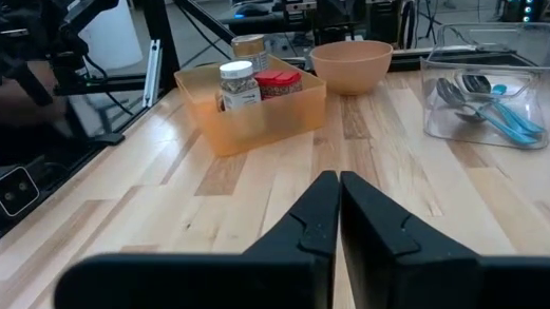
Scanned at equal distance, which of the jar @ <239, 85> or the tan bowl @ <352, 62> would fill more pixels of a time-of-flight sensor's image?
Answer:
the tan bowl
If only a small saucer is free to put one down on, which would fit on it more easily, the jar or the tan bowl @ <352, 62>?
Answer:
the jar
